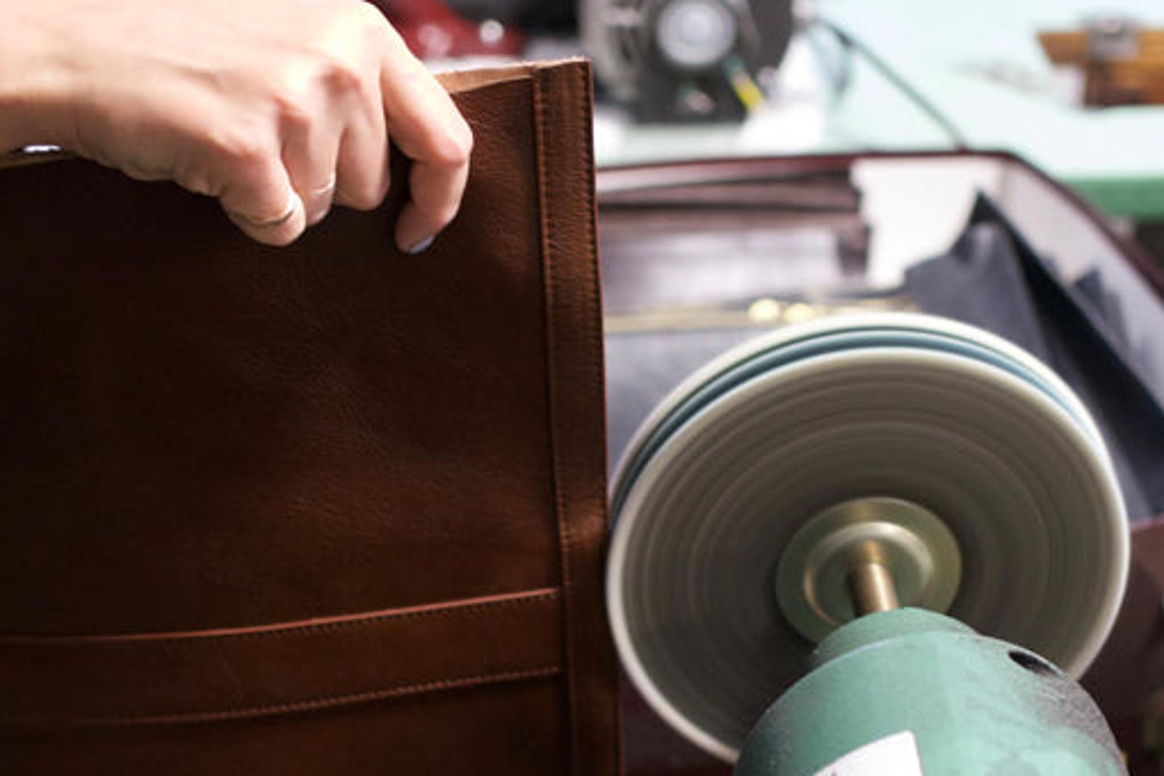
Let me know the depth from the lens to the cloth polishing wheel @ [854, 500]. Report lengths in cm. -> The cloth polishing wheel @ [854, 500] appears at a camera distance of 83.4 centimetres.
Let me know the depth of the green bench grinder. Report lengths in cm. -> The green bench grinder appears at a camera distance of 77.1 centimetres.
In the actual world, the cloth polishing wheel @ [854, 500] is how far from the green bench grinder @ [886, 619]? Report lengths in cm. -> The estimated distance from the green bench grinder @ [886, 619] to the cloth polishing wheel @ [854, 500] is 7.7 centimetres.
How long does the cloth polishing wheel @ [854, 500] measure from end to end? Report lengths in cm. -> The longest visible dimension of the cloth polishing wheel @ [854, 500] is 20.4 centimetres.
